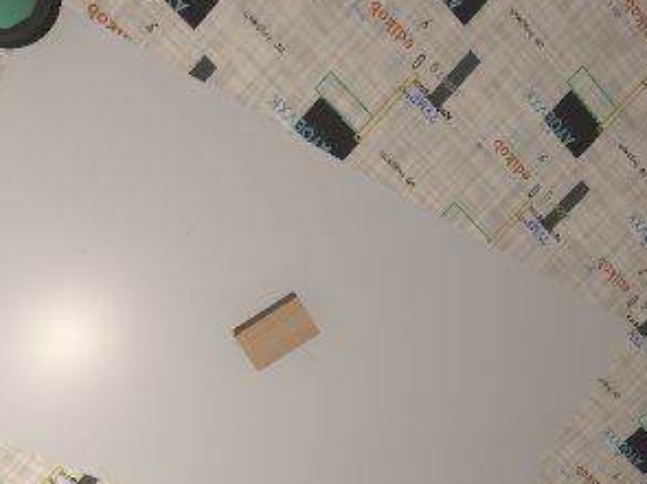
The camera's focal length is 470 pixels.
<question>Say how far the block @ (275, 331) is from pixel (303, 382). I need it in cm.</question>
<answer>~7.1 cm</answer>
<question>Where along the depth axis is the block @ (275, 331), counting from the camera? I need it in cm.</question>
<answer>I'd estimate 41.3 cm.</answer>
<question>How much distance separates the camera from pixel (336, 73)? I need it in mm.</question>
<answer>That's 424 mm.</answer>
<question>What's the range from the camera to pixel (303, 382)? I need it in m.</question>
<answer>I'd estimate 0.448 m.</answer>
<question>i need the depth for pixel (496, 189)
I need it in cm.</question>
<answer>Pixel (496, 189) sits about 46.8 cm away.</answer>
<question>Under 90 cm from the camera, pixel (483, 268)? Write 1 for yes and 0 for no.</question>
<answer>1</answer>
